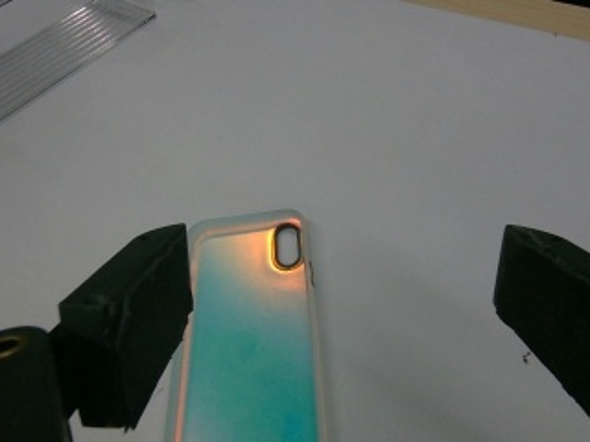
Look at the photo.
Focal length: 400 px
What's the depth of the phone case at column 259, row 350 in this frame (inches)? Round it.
8 inches

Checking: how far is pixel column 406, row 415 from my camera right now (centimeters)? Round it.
18 centimeters

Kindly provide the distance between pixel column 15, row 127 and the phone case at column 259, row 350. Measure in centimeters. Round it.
29 centimeters

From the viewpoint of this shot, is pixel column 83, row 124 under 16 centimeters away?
no

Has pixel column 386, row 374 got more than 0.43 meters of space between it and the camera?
no

